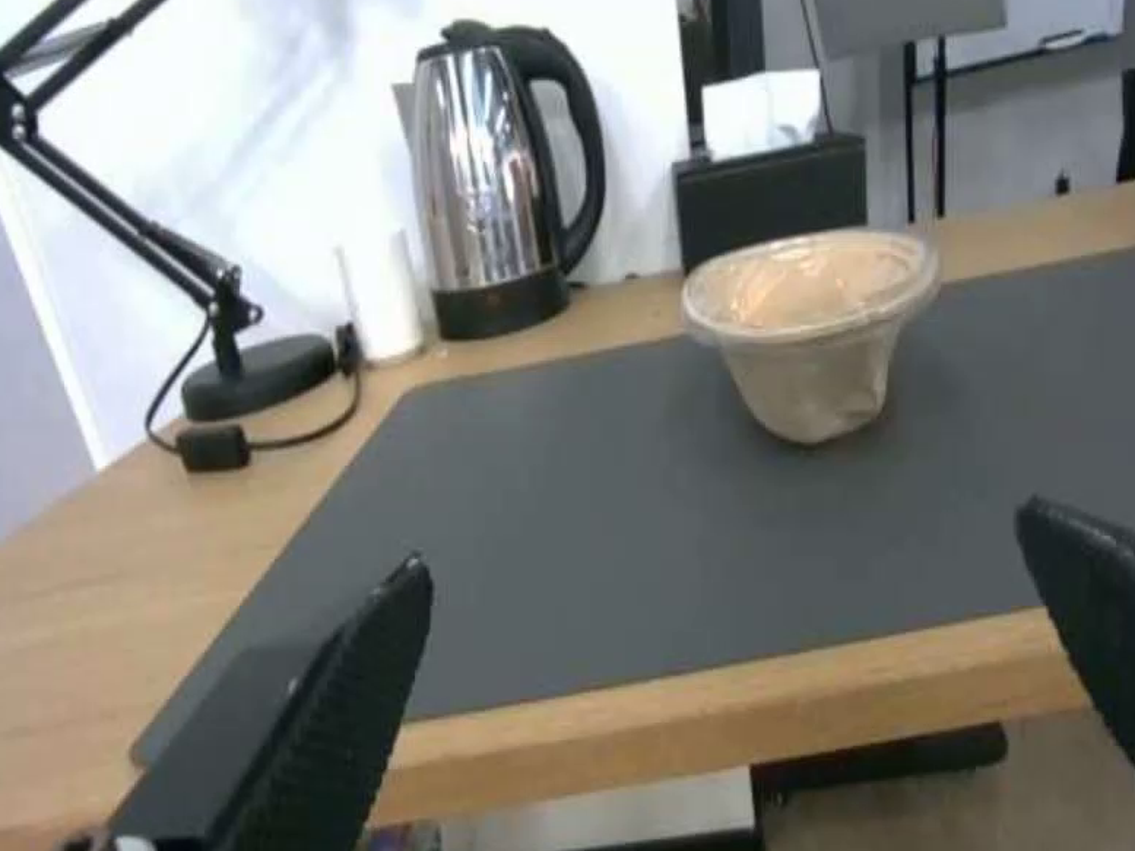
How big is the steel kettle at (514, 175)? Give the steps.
Physical span ≈ 19.7 cm
Edge pixels: (416, 185), (603, 167)
Span in the image = √((603 − 416)² + (185 − 167)²) = 188 px
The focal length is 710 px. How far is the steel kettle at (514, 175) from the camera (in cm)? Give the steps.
Depth = focal length × physical span / span in the image = 710 × 19.7 / 188 = 74.4 cm
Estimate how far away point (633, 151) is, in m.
0.834
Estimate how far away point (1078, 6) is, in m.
2.368
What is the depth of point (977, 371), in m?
0.450
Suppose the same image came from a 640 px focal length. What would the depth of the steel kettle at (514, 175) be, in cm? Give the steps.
Depth = focal length × physical span / span in the image = 640 × 19.7 / 188 = 67.1 cm
